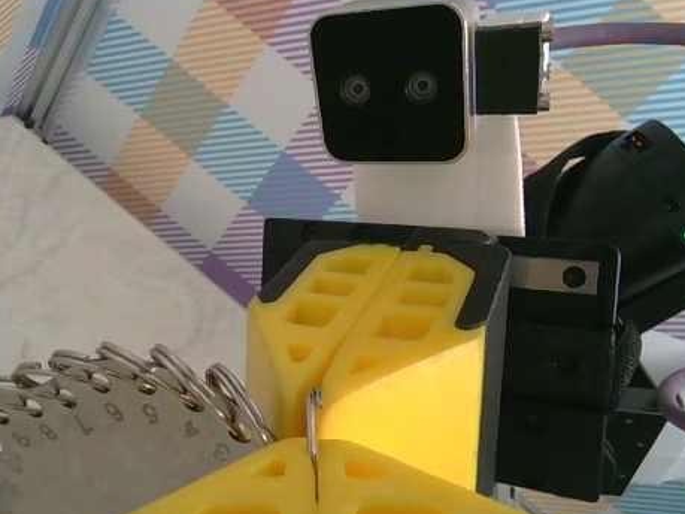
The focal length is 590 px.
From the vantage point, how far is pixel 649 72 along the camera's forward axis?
0.586 m

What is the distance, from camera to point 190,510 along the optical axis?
6.9 centimetres

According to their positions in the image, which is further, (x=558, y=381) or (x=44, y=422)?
(x=558, y=381)

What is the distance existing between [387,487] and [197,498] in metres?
0.024

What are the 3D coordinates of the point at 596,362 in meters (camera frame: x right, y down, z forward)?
(0.066, 0.027, 0.155)

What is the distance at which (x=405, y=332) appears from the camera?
117 millimetres

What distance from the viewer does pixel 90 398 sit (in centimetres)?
12.3

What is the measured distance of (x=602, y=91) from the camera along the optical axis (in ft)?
1.979

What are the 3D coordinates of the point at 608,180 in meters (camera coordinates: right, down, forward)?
(0.098, -0.029, 0.220)

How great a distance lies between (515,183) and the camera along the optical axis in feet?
0.555

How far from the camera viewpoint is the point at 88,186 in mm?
691

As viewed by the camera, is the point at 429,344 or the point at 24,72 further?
the point at 24,72

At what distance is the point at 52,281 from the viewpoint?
55.4cm

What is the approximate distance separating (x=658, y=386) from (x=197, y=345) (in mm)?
456

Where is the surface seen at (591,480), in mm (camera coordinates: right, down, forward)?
(63, 57, 152)

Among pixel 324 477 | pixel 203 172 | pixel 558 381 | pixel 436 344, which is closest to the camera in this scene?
pixel 324 477

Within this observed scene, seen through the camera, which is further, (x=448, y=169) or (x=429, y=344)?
(x=448, y=169)

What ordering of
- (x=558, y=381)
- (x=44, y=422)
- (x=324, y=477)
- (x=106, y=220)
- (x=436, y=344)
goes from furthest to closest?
1. (x=106, y=220)
2. (x=558, y=381)
3. (x=44, y=422)
4. (x=436, y=344)
5. (x=324, y=477)

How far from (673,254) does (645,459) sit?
0.109 m

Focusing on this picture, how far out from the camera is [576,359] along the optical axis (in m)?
0.156

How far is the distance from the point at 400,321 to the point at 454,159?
0.202 ft

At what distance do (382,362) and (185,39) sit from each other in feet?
2.195

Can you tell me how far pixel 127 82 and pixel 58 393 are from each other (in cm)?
67.5
